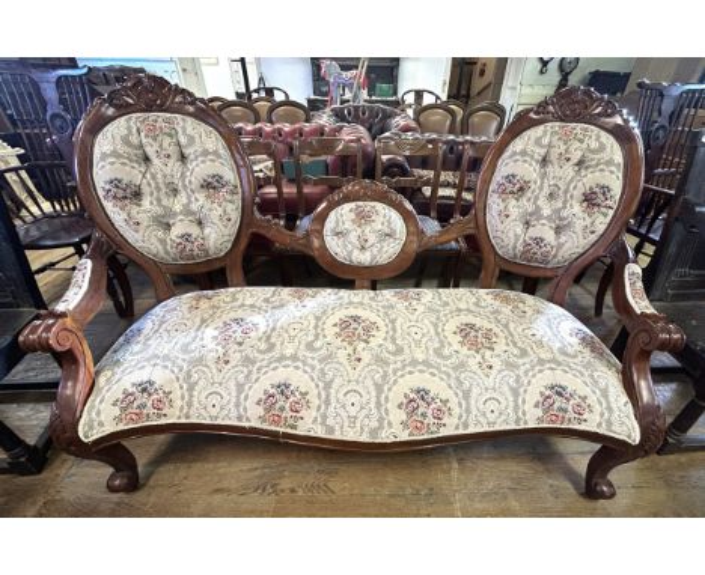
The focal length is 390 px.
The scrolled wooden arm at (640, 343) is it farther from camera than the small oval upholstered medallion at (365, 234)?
no

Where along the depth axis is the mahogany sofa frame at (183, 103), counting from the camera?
Depth: 107.7 cm.

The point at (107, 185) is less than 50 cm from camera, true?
no

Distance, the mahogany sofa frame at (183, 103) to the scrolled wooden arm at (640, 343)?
Roughly 130.4 cm in a straight line.

